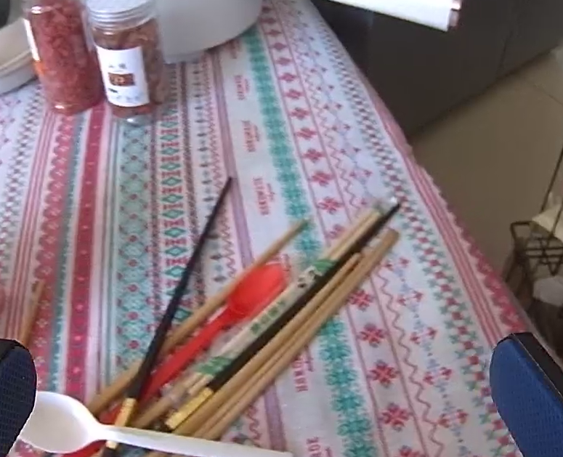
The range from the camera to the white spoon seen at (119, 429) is 0.27 m.
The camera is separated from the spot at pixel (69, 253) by 0.37 m.
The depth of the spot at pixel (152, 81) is 0.44 m.
